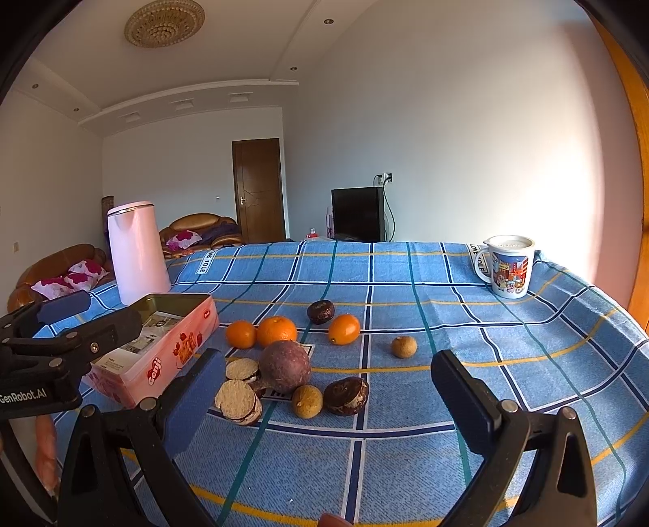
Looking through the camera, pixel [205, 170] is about 366cm away.
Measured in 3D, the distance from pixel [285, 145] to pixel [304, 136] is 106cm.
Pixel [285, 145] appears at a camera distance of 399cm.
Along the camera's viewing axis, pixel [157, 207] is 342cm out.
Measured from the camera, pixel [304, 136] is 310cm away.
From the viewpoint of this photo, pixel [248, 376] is 20cm away.
